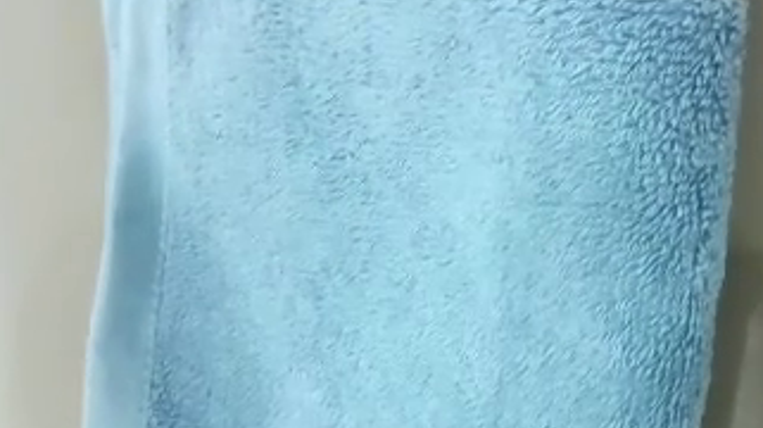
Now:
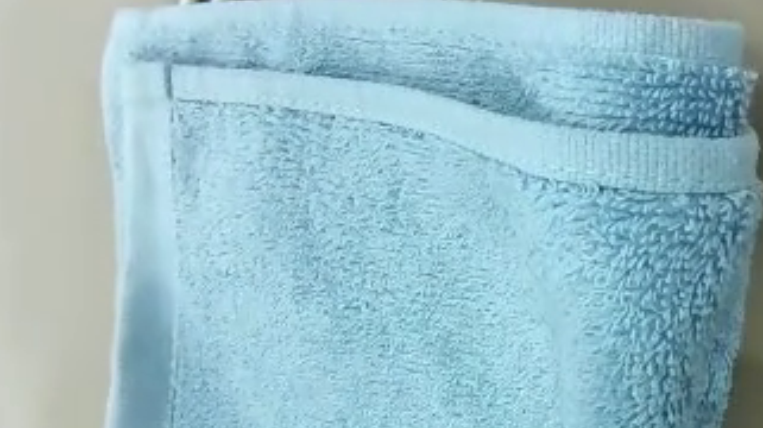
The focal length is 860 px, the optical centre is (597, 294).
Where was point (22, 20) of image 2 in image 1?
out of view
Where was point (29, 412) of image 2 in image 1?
[12, 306]
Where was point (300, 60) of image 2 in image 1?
out of view
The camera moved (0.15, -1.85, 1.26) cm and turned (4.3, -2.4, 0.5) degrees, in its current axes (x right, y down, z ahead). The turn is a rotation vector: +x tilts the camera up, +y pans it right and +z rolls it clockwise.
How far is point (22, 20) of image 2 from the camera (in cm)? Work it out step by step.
Same point in image 1: out of view, so can't triangulate
Estimated depth ≈ 24.4 cm
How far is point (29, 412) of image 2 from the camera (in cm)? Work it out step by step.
Same point in image 1: (12, 306)
Lens distortion: too large to triangulate
Estimated depth ≈ 29.5 cm
